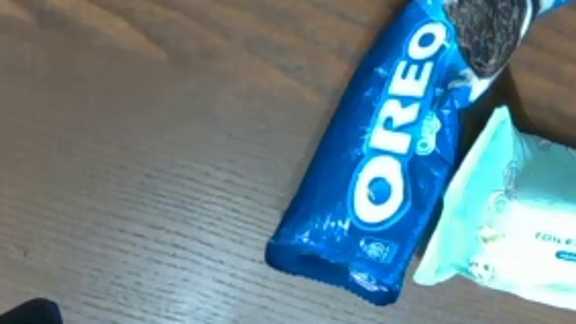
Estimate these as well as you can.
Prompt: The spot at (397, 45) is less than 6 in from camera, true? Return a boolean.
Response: False

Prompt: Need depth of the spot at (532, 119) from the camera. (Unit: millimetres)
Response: 282 mm.

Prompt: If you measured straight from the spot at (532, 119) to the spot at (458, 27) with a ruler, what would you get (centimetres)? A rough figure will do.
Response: 6 cm.

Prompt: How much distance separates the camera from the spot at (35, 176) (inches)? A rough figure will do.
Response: 12 in.

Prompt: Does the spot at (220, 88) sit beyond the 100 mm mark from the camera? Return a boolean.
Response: True

